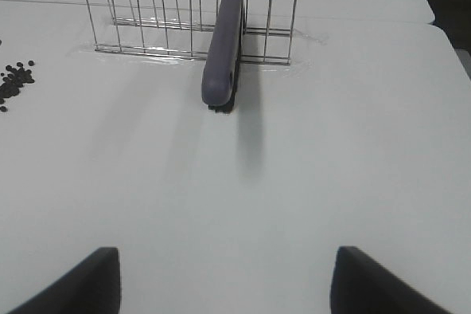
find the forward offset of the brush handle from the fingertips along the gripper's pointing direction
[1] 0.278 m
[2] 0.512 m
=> [1]
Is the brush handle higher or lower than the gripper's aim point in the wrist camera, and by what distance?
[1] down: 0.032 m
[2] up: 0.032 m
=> [2]
